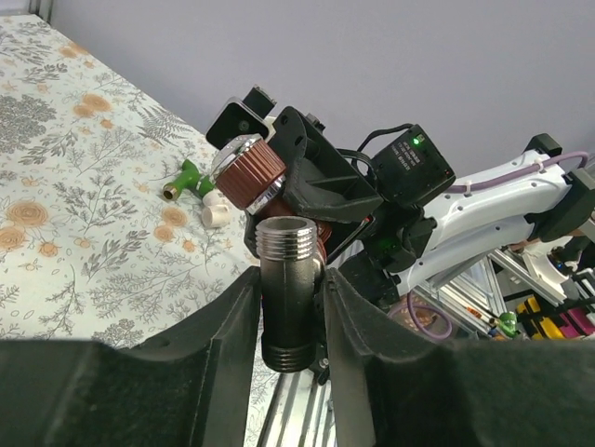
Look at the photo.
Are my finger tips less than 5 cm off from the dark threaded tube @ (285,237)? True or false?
True
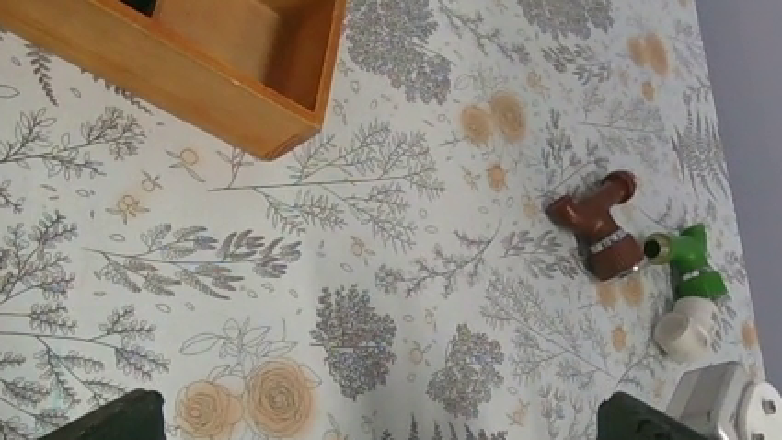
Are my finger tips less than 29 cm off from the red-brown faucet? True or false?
False
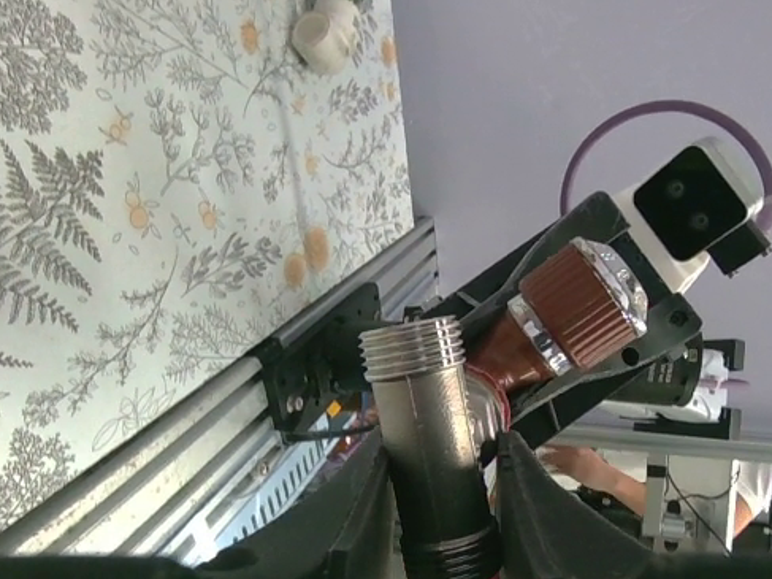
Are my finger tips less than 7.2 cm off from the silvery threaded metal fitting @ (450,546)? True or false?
True
